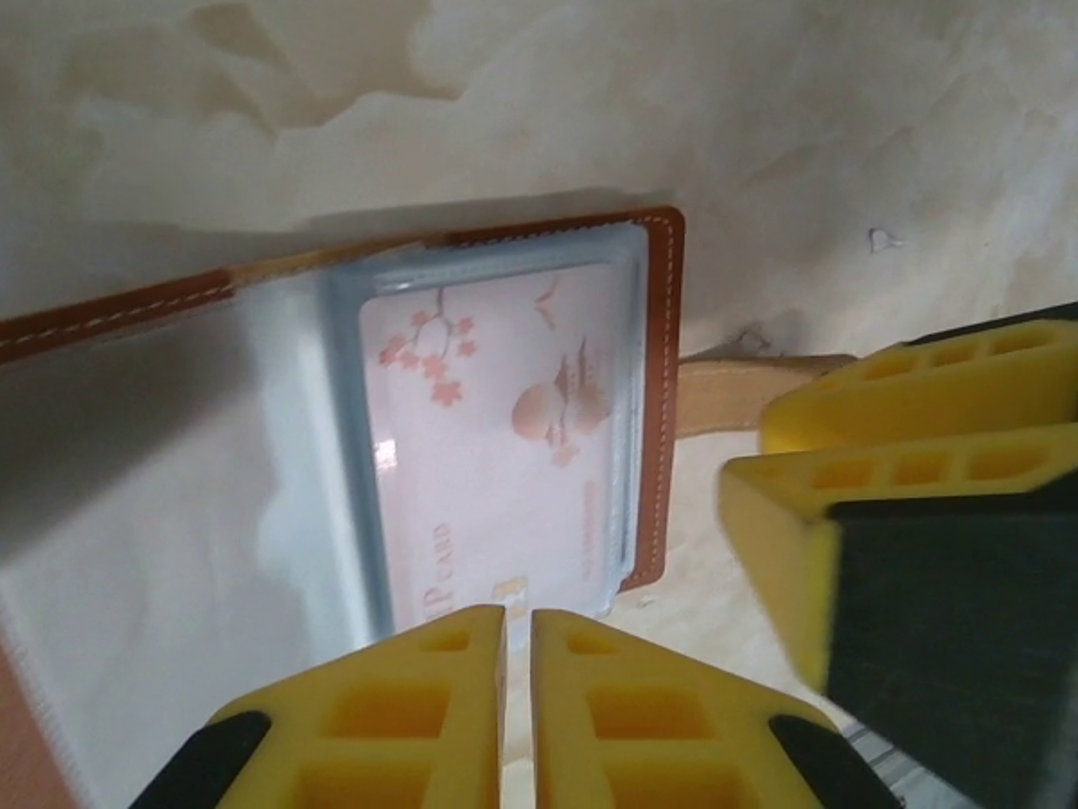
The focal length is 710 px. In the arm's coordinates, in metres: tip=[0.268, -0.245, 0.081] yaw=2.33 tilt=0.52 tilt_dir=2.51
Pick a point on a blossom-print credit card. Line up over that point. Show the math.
Blossom-print credit card: at (493, 382)
Spot straight below the gripper: (385, 474)
Offset right in the picture ≈ 0.023 m
Offset up in the picture ≈ 0.015 m
Picture right, in the arm's axes = (cos(yaw), sin(yaw)) = (cos(2.33), sin(2.33)) = (-0.688, 0.725)
Picture up, in the arm's axes = (-sin(yaw), cos(yaw)) = (-0.725, -0.688)
Move = offset right × picture right + offset up × picture up = 0.023 × (-0.688, 0.725) + 0.015 × (-0.725, -0.688) = (-0.027, 0.006) m
New position = tip + move = (0.268, -0.245) + (-0.027, 0.006) = (0.241, -0.239) m
Distance to move = √((-0.027)² + 0.006²) = 0.028 m
Lined up to begin with (within 0.02 m)? 0.028 ≥ 0.02, so no
